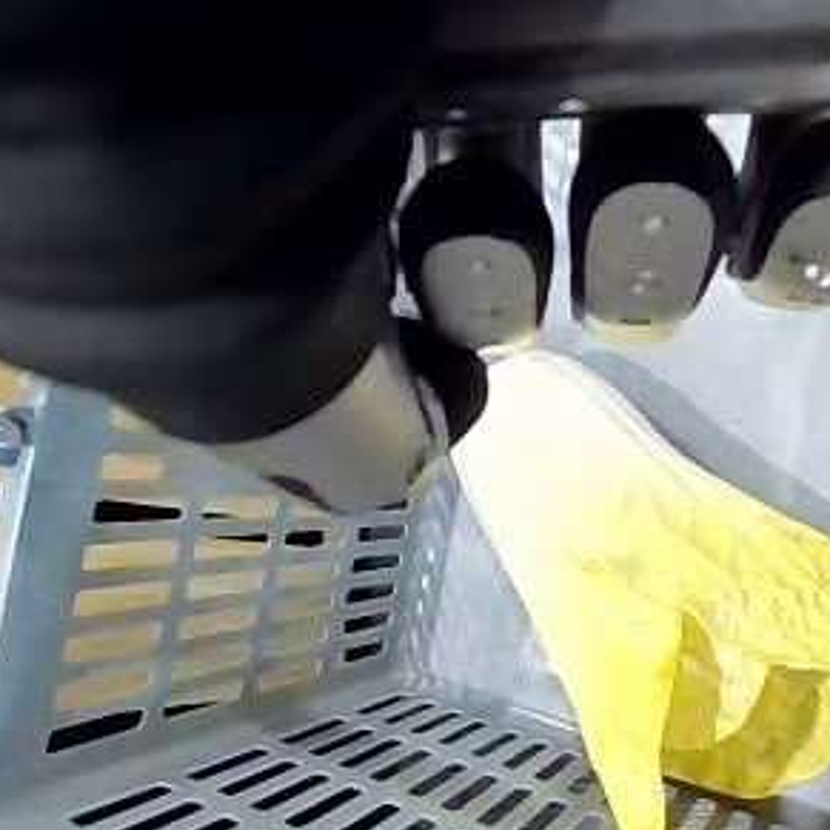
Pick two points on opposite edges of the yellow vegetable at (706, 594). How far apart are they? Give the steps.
True span ≈ 15.3 cm
Endpoints: (614, 391), (792, 784)
Span in pixels = √((792 − 614)² + (784 − 391)²) = 431 px
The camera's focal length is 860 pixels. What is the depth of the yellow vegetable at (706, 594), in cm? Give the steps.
Distance = focal length × true span / span in pixels = 860 × 15.3 / 431 = 30.5 cm
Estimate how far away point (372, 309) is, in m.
0.08
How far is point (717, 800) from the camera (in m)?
0.31
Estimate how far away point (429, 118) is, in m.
0.07
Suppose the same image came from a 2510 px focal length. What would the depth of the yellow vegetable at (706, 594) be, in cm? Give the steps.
Distance = focal length × true span / span in pixels = 2510 × 15.3 / 431 = 89.1 cm
